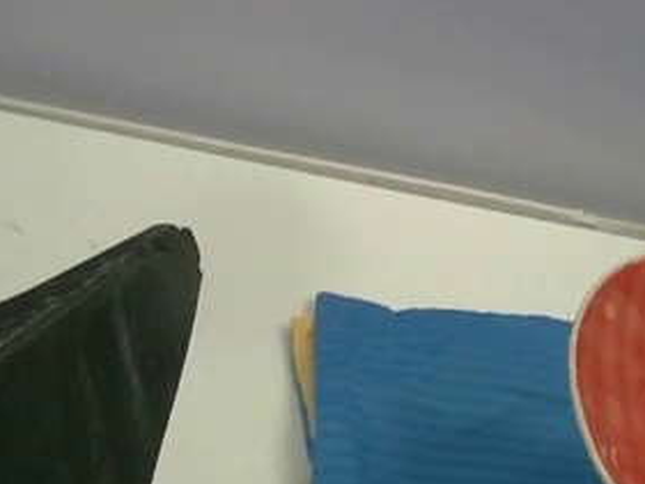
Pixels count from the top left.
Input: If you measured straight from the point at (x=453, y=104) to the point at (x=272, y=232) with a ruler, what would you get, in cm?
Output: 19.8
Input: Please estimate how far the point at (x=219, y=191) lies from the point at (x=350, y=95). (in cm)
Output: 13.9
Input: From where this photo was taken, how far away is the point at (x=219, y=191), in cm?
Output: 74.2
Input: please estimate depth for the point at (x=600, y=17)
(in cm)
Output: 71.2
